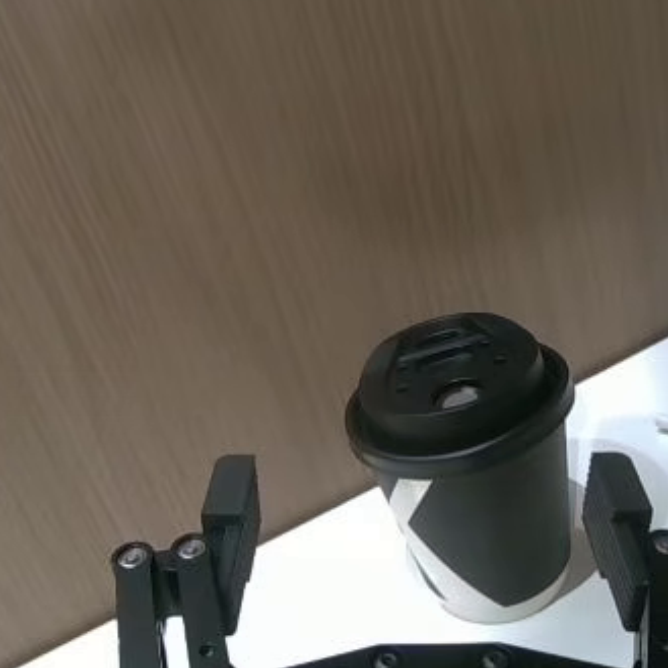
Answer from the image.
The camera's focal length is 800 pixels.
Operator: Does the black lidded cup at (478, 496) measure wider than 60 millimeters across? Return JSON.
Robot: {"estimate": true}
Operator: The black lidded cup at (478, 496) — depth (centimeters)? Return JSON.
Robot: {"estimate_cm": 28.7}
